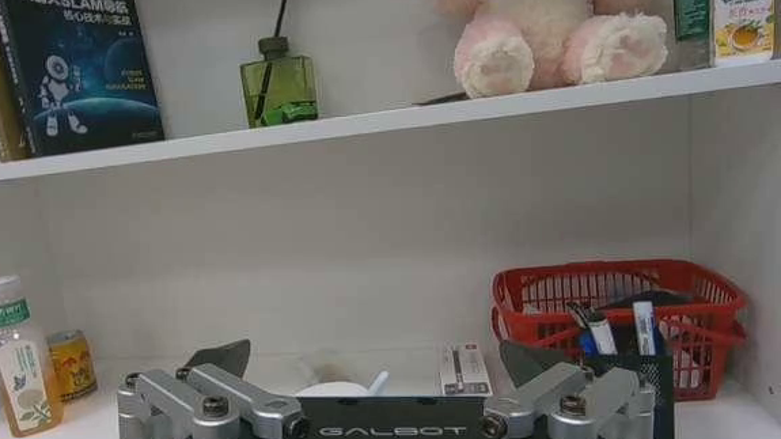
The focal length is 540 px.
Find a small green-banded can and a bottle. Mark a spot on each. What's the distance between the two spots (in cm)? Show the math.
Small green-banded can: pixel (69, 348), depth ≈ 74.8 cm
Bottle: pixel (18, 345), depth ≈ 66.0 cm
Gap across the image ≈ 3.0 cm
Depth gap = 74.8 - 66.0 = 8.8 cm
Straight-line distance = √(gap across the image² + depth gap²) = √(3.0² + 8.8²) = 9.3 cm
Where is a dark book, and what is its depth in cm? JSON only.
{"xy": [64, 6], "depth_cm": 66.5}
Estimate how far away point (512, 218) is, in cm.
72.5
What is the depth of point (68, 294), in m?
0.890
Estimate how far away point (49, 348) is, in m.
0.735
